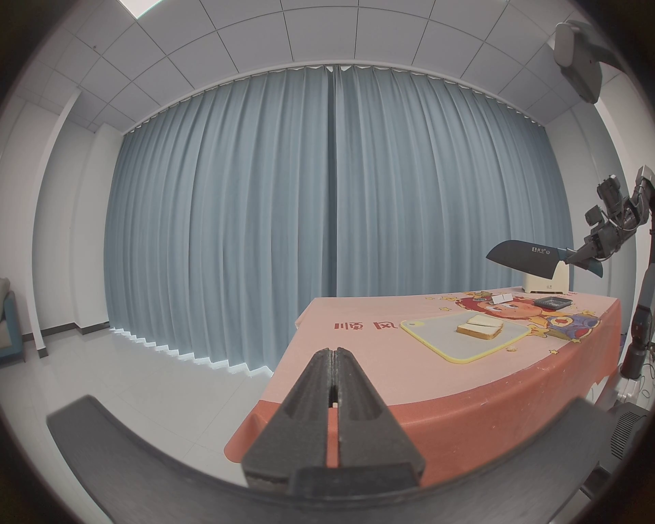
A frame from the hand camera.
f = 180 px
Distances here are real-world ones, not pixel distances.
What is the distance between pixel (228,371) and pixel (488,284), measured point to point?
Answer: Estimated: 230.5 cm.
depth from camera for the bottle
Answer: I can't find the bottle in this picture.
What is the depth value of pixel (299,159)?
Answer: Close to 119.2 cm.
More than 12 cm between the camera and the cutting board? Reply YES or NO.
Answer: YES
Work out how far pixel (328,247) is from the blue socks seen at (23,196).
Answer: No blue socks in view, so I can't say.
